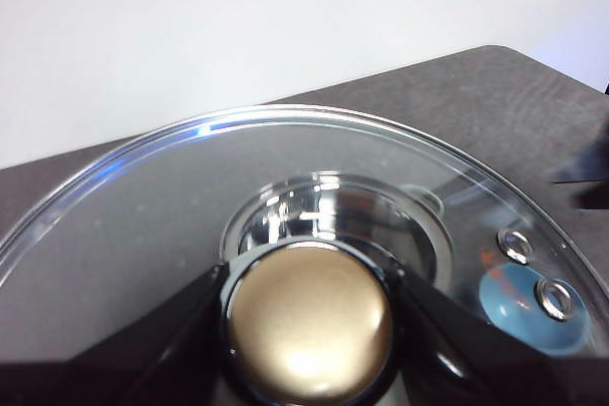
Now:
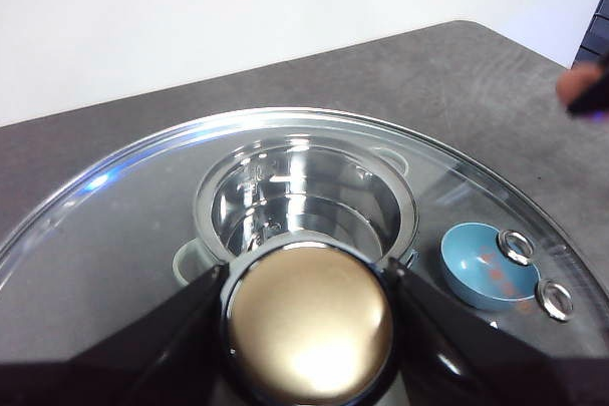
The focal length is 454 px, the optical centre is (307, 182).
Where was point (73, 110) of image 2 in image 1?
[104, 143]
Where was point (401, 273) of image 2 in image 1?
on the gripper
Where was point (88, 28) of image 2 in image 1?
[119, 64]
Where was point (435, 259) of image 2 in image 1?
[474, 305]
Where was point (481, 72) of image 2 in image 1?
[514, 100]
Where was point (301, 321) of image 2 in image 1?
moved
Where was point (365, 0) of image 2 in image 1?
[393, 28]
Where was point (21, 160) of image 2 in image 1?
hidden
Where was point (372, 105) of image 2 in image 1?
hidden
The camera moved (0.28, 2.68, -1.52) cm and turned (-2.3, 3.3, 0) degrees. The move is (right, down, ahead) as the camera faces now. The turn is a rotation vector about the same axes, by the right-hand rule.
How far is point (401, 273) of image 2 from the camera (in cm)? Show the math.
Match in image 1: it moves with the camera, so can't triangulate
Depth ≈ 11.8 cm
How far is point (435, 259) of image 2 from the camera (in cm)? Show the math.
Match in image 1: (474, 305)
Lens distortion: small
Corrected for the turn = (474, 305) rotated by (2.3, -3.3, 0) degrees = (443, 283)
Disparity in y = 283 - 259 = 24 px
Pixels from centre = 283 - 182 = 101 px
Depth = (focal length * move down - pixels from centre * move ahead) / disparity = (454 * 2.68 - 101 * (-1.52)) / 24 = (1216.72 - (-153.52)) / 24 = 1370.24 / 24 = 57.1 cm
